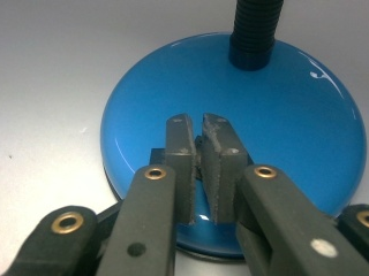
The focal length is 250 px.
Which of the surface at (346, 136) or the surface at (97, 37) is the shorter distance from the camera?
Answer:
the surface at (346, 136)
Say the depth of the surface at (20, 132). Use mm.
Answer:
156 millimeters
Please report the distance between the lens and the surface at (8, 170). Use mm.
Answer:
141 millimeters
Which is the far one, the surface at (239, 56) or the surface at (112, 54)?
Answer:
the surface at (112, 54)
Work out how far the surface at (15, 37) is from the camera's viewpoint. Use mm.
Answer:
212 millimeters
